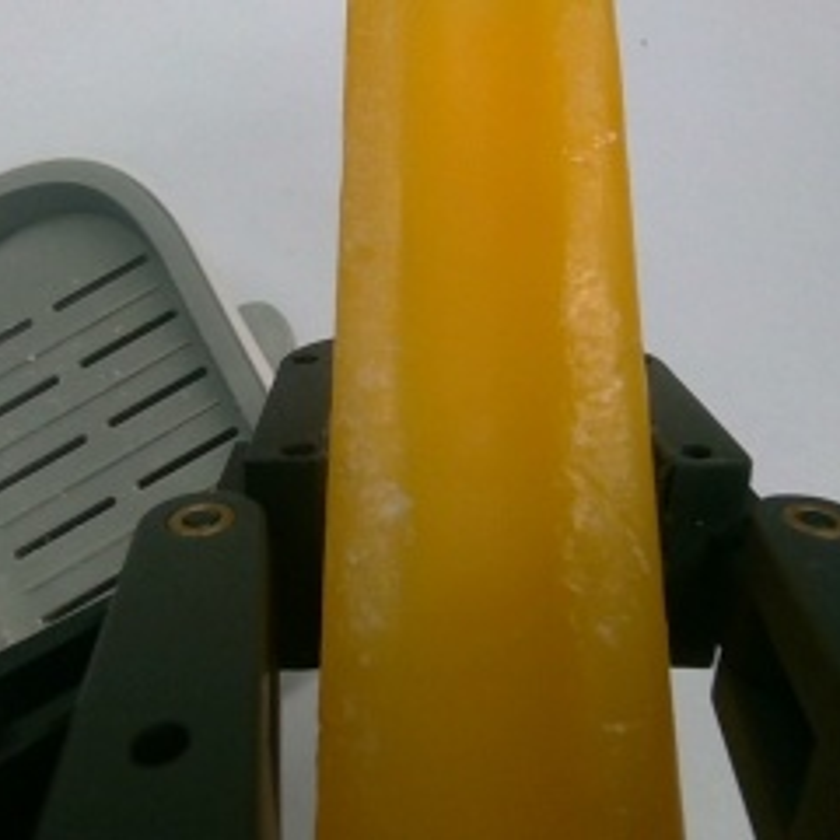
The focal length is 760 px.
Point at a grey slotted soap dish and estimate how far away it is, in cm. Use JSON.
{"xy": [26, 376], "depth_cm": 17.7}
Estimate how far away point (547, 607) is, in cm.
6.9
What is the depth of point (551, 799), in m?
0.065
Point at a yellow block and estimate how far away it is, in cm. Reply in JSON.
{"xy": [495, 715], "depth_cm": 6.6}
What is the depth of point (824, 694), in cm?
6.0
